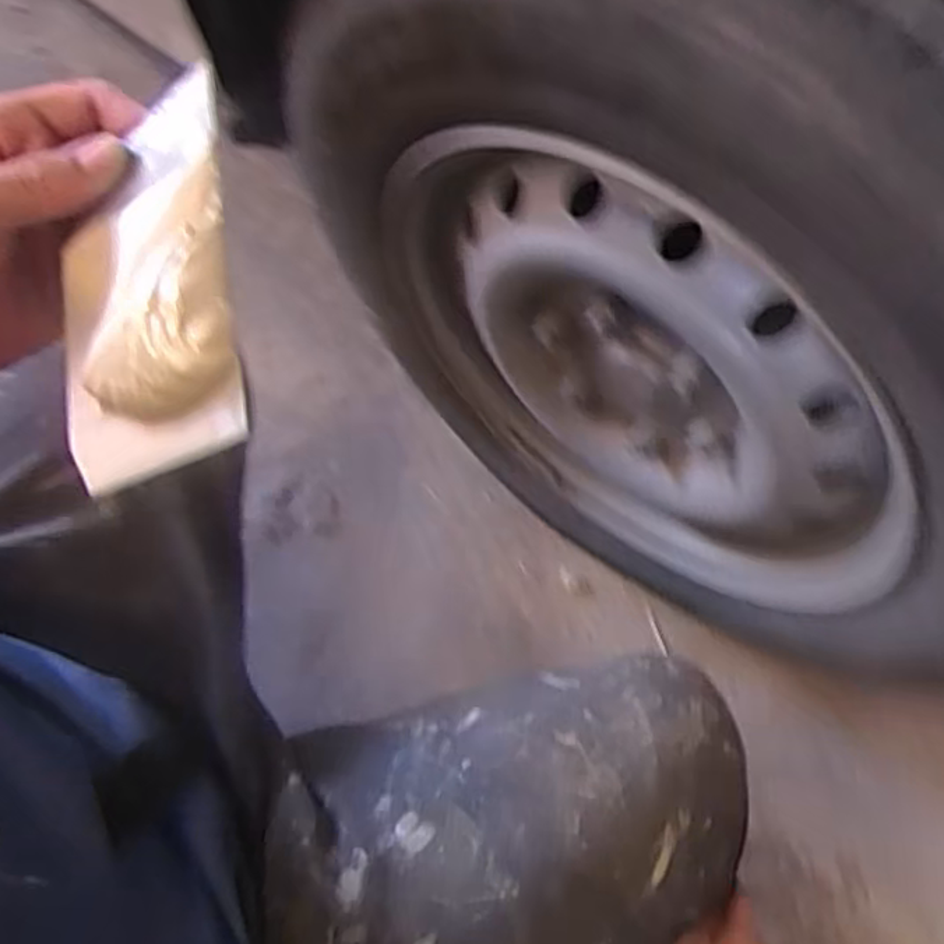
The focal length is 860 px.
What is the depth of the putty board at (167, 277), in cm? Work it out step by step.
Edge pixels: (161, 96), (197, 461)
True size: about 12.5 cm
Apparent size = sqrt((197 - 161)^2 + (461 - 96)^2) = 367 px
Depth = focal length * true size / apparent size = 860 * 12.5 / 367 = 29.3 cm
